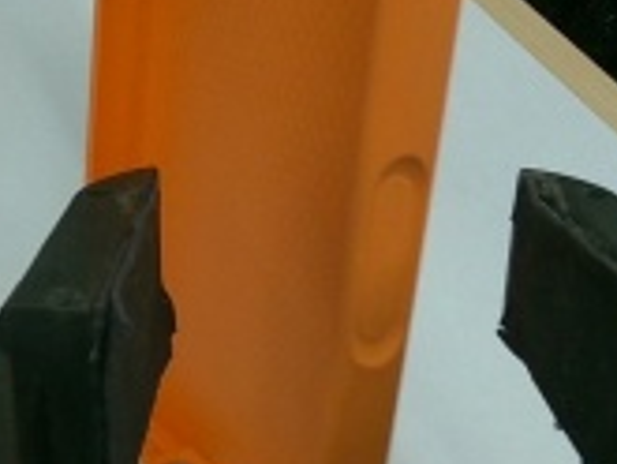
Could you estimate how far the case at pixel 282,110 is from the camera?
12.5 centimetres
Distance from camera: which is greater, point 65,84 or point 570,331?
point 65,84
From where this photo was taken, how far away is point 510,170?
39.2 centimetres
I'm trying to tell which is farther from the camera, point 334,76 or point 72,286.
point 334,76
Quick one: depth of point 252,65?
12.9 centimetres
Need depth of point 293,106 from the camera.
12.3 centimetres
